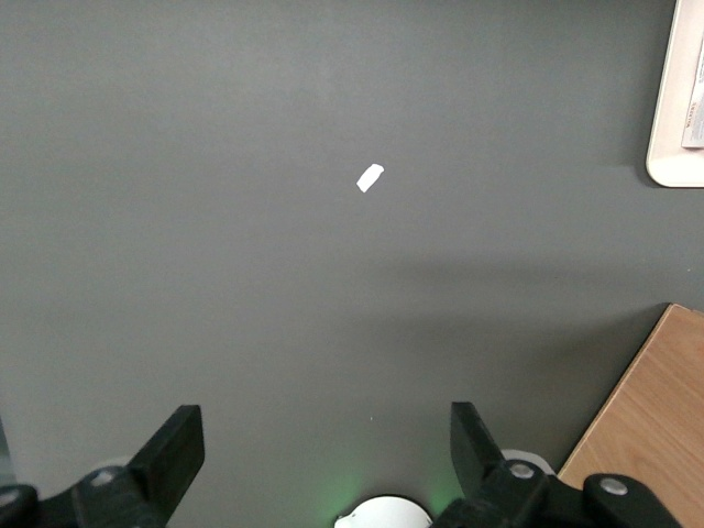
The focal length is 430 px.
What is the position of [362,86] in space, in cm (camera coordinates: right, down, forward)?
(0.9, -22.9, 53.2)

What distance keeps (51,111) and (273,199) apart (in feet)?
1.048

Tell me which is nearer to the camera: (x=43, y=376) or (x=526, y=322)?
(x=526, y=322)

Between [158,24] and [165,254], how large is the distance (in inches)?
11.73

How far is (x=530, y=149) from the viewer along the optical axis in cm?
53.5

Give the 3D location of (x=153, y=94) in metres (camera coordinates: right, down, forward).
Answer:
(-0.263, -0.230, 0.553)

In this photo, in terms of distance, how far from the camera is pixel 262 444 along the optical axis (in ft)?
2.265

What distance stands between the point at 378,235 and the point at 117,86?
1.296 ft

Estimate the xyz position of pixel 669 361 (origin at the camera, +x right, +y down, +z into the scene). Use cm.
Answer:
(39.8, 11.6, 53.7)

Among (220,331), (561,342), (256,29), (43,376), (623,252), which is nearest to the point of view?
(256,29)

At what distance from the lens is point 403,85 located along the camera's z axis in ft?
1.731

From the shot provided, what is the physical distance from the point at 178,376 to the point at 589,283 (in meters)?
0.620

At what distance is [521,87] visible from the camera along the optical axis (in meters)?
0.517

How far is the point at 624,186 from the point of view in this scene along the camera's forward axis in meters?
0.538

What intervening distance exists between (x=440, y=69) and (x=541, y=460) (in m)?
0.586

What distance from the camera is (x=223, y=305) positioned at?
62.7cm

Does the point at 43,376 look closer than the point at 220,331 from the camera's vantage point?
No

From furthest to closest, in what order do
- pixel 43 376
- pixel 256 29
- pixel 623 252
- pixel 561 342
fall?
1. pixel 43 376
2. pixel 561 342
3. pixel 623 252
4. pixel 256 29

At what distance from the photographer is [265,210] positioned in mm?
584

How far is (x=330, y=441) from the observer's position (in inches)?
26.67

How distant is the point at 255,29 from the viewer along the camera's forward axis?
1.718 ft

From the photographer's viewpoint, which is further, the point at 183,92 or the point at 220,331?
the point at 220,331

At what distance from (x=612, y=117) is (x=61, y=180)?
2.407ft
